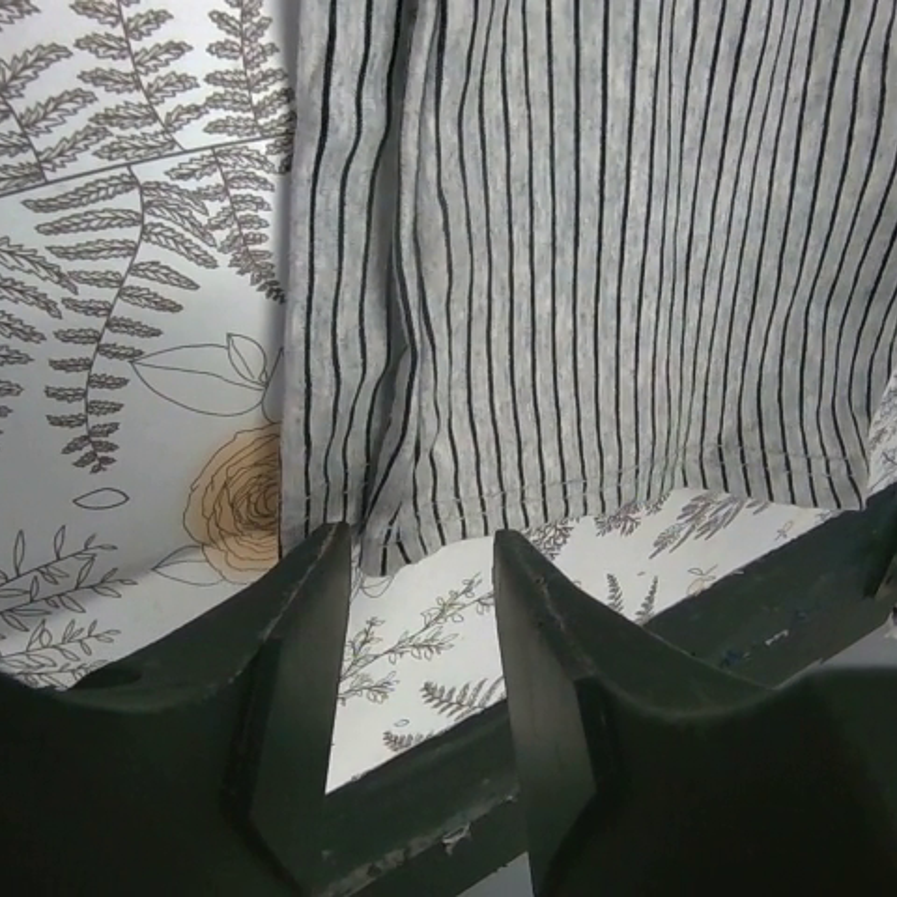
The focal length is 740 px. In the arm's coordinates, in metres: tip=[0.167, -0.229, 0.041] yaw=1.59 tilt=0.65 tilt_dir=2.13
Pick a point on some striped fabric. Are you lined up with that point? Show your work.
Striped fabric: at (610, 242)
Spot straight below the gripper: (382, 506)
Error right in the picture ≈ 0.060 m
Error up in the picture ≈ 0.049 m
Picture right, in the arm's axes = (cos(yaw), sin(yaw)) = (cos(1.59), sin(1.59)) = (-0.019, 1.000)
Picture up, in the arm's axes = (-sin(yaw), cos(yaw)) = (-1.000, -0.019)
Move = error right * picture right + error up * picture up = 0.060 * (-0.019, 1.000) + 0.049 * (-1.000, -0.019) = (-0.050, 0.059) m
Goal = tip + move = (0.167, -0.229) + (-0.050, 0.059) = (0.117, -0.170) m
Length of the move = sqrt((-0.050)^2 + 0.059^2) = 0.077 m
Lined up (within 0.02 m)? 0.077 >= 0.02, so no
